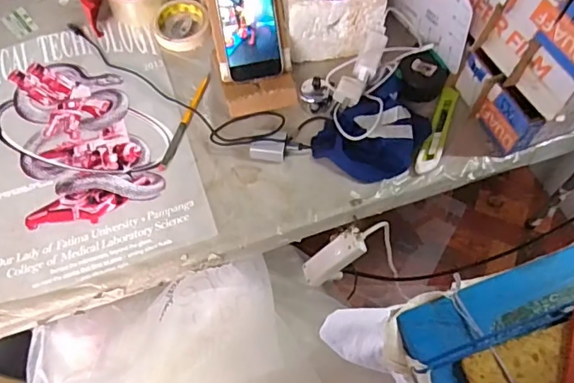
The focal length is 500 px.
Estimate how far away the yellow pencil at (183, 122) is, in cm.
74.9
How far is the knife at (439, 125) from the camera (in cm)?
71.2
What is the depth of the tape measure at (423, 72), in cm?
73.5
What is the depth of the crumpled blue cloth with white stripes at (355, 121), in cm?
69.7
